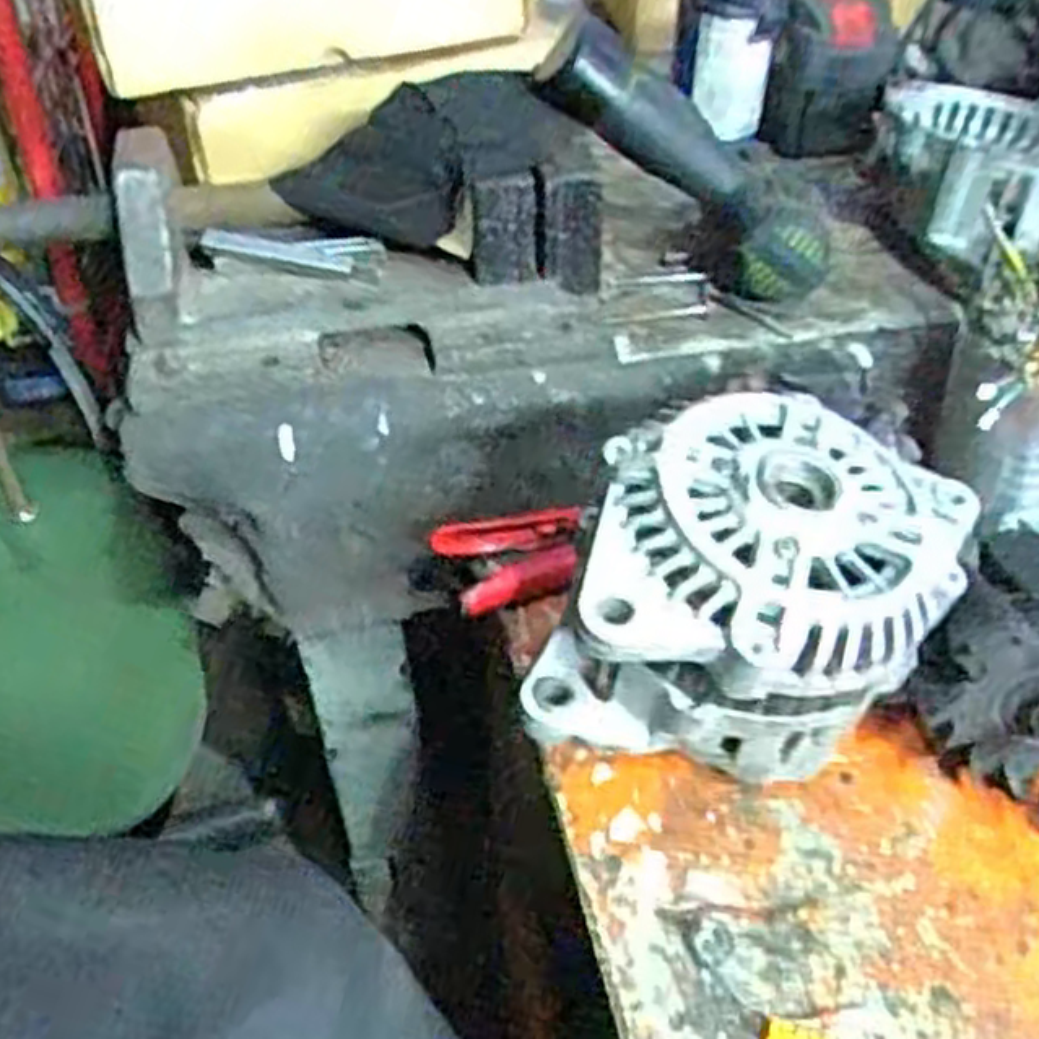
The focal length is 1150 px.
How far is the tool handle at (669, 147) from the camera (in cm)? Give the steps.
Edge pixels: (546, 58), (824, 281)
True size ≈ 20.1 cm
Size in the image = √((824 − 546)² + (281 − 58)²) = 356 px
Distance = focal length × true size / size in the image = 1150 × 20.1 / 356 = 64.9 cm
